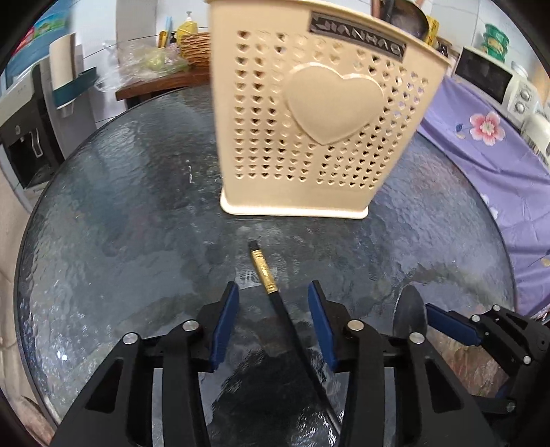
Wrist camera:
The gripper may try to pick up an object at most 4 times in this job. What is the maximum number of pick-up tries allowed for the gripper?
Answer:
The gripper is allowed at most 4 tries.
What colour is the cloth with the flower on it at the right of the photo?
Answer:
Light purple
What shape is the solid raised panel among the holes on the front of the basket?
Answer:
It is shaped like a heart.
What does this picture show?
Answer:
A robot gripper reaches over a dark, shiny round table where a thin stick lies in front of a perforated plastic basket, with household items in the background.
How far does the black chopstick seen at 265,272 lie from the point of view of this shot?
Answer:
Estimated at 13.9 centimetres.
